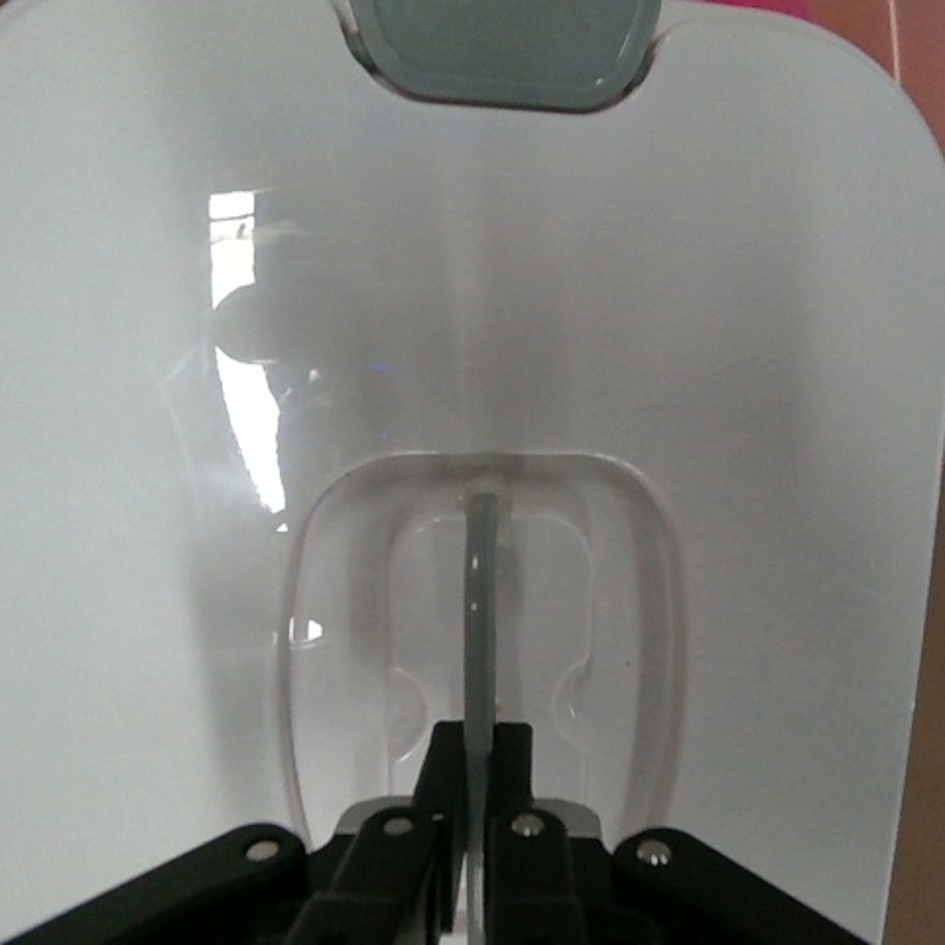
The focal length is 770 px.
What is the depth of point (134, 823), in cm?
18.3
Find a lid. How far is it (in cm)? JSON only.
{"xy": [130, 394], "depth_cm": 17.4}
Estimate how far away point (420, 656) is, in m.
0.197
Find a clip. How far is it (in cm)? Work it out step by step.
Location: (504, 48)
Edge pixels: (355, 57), (648, 57)
Span in the image = 648 - 355 = 293 px
Actual span: about 6.4 cm
Distance = focal length * actual span / span in the image = 770 * 6.4 / 293 = 16.8 cm
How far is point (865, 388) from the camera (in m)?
0.197
